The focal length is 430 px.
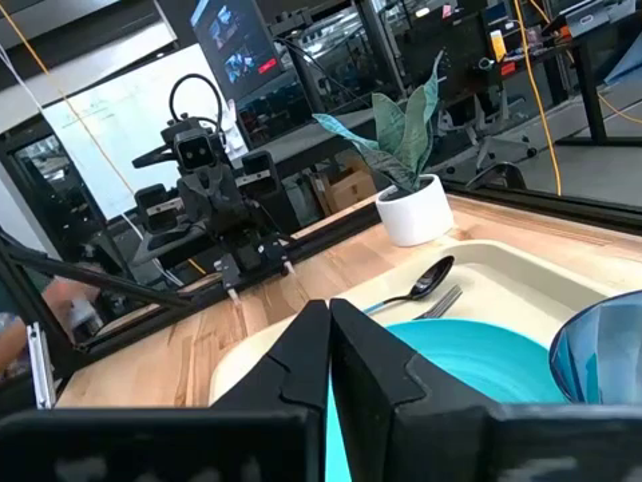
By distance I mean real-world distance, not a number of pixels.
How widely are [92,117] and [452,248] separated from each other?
9.734 feet

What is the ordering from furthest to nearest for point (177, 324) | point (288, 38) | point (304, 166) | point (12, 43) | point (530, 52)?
point (12, 43) > point (530, 52) > point (288, 38) > point (304, 166) > point (177, 324)

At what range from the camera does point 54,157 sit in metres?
3.16

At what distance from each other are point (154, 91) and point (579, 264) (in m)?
3.00

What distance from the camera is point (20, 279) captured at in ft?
2.14

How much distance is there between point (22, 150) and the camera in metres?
3.13

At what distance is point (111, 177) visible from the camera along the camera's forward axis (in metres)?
2.92

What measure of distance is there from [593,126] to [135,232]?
322.0 centimetres

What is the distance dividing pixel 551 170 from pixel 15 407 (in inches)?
119.74

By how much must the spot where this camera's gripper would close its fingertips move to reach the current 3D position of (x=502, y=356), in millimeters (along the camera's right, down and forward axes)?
(134, 70, 230)

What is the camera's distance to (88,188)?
2.91m

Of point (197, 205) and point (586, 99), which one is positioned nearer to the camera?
point (197, 205)

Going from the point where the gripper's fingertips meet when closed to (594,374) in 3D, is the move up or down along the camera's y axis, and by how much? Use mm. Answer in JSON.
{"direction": "down", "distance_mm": 38}

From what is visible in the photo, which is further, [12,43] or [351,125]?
[12,43]

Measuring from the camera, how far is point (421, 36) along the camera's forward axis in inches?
86.76

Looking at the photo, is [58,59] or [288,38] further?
[58,59]

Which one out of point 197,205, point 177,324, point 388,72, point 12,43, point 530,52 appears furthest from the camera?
point 388,72

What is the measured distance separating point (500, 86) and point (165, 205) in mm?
2214

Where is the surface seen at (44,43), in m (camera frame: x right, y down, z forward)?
(-1.863, -1.331, 2.783)

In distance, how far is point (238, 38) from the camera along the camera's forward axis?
45.60 inches

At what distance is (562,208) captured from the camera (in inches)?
20.72

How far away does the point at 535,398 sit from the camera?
0.29 meters

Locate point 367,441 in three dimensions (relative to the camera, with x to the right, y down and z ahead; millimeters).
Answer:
(8, 33, 72)

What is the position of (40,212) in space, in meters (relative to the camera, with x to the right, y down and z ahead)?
(-2.216, -0.228, 3.272)

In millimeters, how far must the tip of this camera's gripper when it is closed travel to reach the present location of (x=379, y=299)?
410

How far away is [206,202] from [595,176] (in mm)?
2664

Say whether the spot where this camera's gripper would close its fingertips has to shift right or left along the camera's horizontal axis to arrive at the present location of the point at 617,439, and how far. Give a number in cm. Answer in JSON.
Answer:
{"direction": "right", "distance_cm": 2.1}
